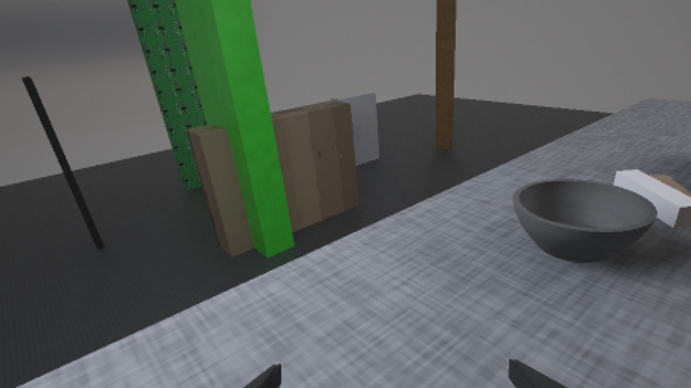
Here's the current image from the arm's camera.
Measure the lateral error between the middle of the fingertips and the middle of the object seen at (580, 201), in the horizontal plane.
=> around 8in
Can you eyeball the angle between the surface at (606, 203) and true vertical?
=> around 26°
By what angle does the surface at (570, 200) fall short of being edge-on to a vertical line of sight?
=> around 29°
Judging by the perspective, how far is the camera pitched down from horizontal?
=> around 22°
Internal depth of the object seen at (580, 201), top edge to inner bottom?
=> around 1in
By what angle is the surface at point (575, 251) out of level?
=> around 55°
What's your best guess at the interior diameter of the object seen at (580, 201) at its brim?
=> around 3in
